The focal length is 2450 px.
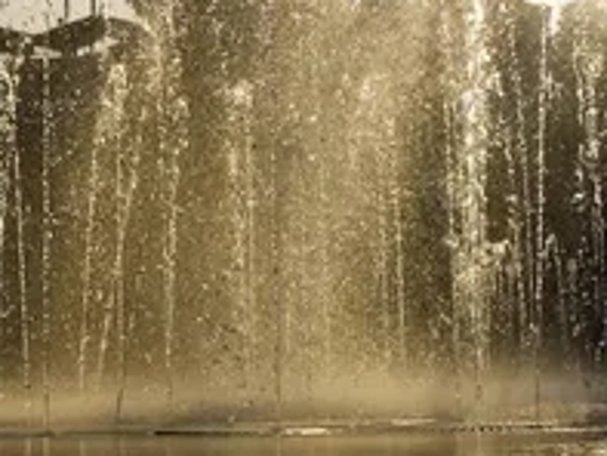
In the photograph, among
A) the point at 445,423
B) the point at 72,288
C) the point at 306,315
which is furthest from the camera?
the point at 72,288

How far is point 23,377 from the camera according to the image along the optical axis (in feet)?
124

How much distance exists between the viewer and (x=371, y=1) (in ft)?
114

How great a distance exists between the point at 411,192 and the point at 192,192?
13.4 feet

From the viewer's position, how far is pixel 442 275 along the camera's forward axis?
39507 mm

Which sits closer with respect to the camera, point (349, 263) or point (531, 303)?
point (349, 263)

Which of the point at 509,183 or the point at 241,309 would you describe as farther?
the point at 509,183

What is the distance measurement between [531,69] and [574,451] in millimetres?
43943

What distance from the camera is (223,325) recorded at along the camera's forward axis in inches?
1472

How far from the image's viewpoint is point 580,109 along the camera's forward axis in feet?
177

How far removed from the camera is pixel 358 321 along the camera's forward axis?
36.4 meters

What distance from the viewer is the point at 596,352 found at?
103 ft

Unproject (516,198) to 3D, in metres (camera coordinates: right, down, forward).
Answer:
(4.19, -0.58, 48.16)

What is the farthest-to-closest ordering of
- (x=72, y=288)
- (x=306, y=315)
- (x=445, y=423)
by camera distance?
(x=72, y=288) → (x=306, y=315) → (x=445, y=423)

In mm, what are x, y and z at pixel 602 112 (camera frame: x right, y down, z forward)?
(6717, -2598, 54825)

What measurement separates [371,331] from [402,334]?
0.58 metres

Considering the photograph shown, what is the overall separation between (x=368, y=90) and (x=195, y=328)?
4593 mm

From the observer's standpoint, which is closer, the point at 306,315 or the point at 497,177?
the point at 306,315

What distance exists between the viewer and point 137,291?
40.1 m

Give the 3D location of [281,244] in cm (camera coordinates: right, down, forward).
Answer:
(-33, 26, 3806)

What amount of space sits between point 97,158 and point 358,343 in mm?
10529

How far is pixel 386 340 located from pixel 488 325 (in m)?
6.26

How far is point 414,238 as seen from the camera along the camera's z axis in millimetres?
38622
